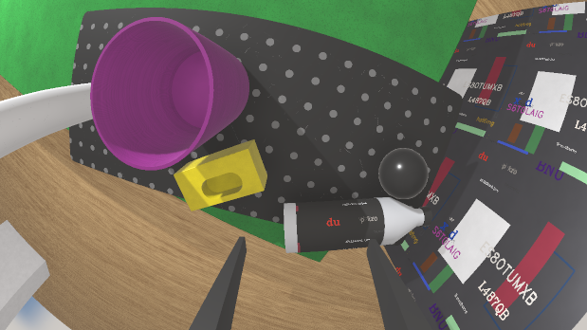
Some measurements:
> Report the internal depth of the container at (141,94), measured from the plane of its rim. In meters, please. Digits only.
0.142
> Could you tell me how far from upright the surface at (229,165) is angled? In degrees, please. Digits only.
90
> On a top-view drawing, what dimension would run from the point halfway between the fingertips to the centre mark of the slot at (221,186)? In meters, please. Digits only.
0.093
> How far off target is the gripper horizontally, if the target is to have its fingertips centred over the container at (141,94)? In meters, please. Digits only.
0.152
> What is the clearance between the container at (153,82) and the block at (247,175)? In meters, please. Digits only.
0.027
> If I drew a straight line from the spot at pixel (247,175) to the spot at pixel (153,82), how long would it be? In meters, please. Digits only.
0.155
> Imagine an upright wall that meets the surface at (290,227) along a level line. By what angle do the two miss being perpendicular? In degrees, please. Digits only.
36
